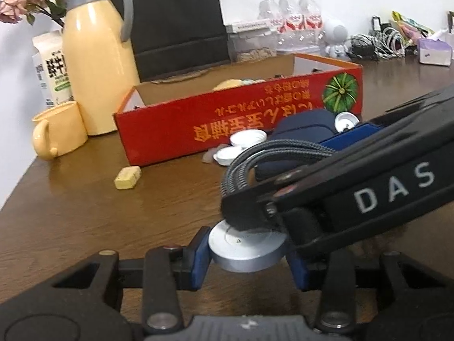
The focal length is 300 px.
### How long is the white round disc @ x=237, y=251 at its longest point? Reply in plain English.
It's about 3.2 cm long.

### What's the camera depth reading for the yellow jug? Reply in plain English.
44.5 cm from the camera.

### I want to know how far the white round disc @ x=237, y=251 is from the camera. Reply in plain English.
Roughly 12.0 cm.

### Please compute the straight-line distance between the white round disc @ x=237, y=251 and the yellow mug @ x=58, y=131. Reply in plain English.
Estimated: 46.5 cm.

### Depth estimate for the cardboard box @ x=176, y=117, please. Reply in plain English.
33.2 cm.

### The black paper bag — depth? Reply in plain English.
Depth: 62.8 cm.

